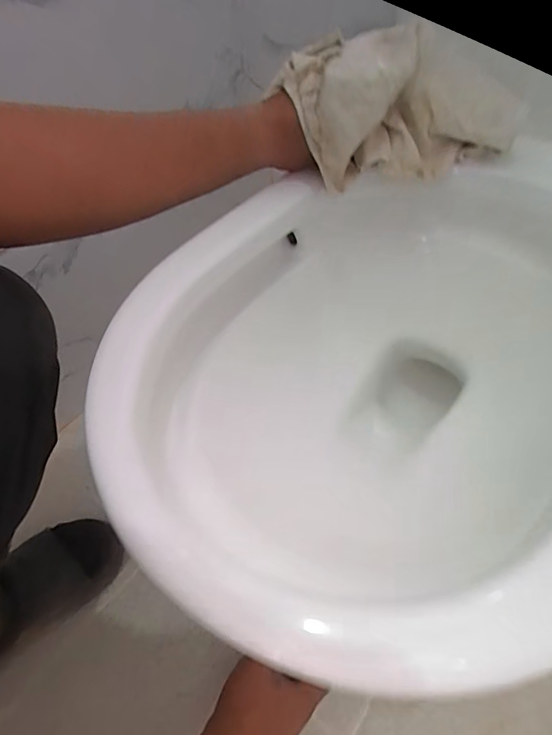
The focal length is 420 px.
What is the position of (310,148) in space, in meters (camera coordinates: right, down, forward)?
(0.027, -0.171, 0.328)

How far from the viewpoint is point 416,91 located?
1.093 feet

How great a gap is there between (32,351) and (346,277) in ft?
0.955

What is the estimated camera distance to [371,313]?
0.448m

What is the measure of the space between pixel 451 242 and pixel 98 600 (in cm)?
58.1

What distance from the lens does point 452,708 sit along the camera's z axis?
42.9 cm

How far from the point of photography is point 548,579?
0.171 metres

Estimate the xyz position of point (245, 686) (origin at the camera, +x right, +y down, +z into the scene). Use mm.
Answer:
(-27, 279, 367)

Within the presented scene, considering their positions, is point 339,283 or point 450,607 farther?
point 339,283

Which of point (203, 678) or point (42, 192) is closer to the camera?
point (42, 192)

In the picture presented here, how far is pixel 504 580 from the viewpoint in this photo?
0.172 metres

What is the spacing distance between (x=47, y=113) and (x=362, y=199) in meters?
0.248

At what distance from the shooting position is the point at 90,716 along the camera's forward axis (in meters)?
0.460

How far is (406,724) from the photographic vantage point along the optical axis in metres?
0.428

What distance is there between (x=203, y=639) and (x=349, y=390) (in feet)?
1.099

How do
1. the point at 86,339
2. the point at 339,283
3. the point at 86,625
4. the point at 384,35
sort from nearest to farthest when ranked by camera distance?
the point at 384,35
the point at 339,283
the point at 86,625
the point at 86,339

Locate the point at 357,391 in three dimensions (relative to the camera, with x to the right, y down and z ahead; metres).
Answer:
(0.095, 0.028, 0.488)

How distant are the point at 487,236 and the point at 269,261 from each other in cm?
20.5

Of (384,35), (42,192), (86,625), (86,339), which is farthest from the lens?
(86,339)

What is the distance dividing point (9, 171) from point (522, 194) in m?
0.391

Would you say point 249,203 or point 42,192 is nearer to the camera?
point 42,192

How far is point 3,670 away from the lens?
48.0cm

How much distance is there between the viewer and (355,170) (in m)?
0.359
